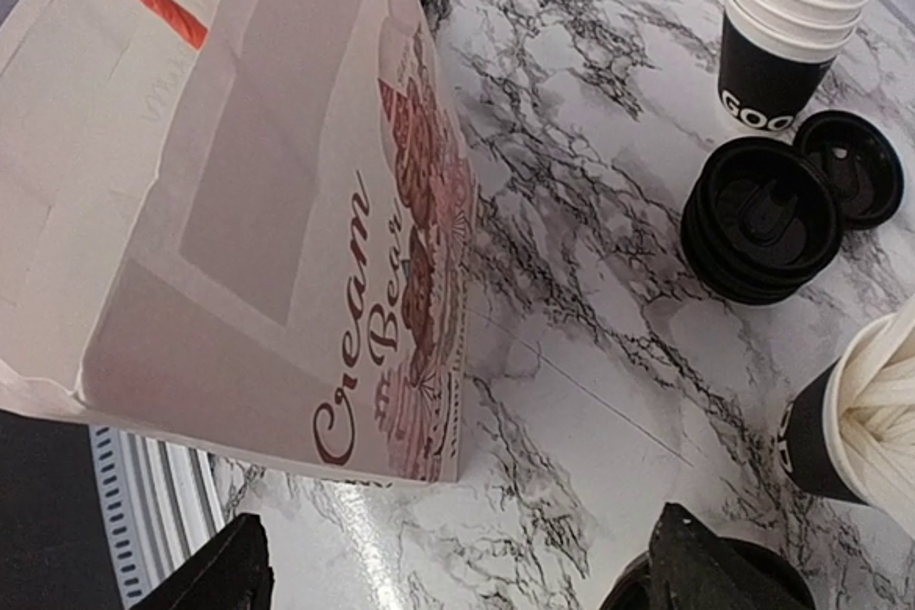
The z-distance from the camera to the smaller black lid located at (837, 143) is 31.7 cm.
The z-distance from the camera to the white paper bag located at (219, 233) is 8.9 cm.
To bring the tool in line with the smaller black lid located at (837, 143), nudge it right.
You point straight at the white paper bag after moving 4.2 cm left and 5.5 cm up.
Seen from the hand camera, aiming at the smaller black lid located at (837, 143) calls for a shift up.
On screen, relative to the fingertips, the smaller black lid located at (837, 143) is higher.
